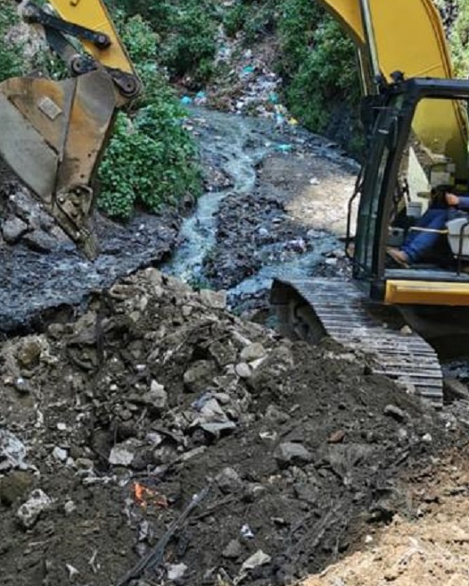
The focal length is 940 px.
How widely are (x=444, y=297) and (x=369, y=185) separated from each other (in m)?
0.92

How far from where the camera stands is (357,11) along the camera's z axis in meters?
6.21

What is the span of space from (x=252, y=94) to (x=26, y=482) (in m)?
16.9

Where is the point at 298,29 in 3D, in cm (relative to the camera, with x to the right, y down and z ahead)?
(141, -583, 2050)

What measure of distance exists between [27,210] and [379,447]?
7492mm

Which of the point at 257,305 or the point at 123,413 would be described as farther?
the point at 257,305

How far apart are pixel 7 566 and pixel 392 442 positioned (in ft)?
6.32

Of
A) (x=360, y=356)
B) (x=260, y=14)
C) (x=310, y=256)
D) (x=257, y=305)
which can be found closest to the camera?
(x=360, y=356)

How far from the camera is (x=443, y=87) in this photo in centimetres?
567

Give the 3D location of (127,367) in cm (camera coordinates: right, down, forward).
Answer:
(-66, 45, 592)

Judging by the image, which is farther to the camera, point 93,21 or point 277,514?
point 93,21

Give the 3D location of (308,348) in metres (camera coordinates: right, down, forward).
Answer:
(0.45, 0.33, 5.71)

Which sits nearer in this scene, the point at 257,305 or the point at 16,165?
the point at 16,165

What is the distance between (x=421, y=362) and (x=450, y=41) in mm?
11272

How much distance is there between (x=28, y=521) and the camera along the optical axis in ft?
15.4

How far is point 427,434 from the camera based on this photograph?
4878 millimetres

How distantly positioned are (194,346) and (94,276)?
4.77m

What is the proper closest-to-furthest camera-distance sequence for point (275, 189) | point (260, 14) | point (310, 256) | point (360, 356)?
point (360, 356)
point (310, 256)
point (275, 189)
point (260, 14)

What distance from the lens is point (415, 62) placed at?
20.6 feet

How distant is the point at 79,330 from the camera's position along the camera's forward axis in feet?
20.2

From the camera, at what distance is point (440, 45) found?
6.29 m

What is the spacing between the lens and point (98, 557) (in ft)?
14.5

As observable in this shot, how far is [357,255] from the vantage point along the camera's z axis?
6.30 metres
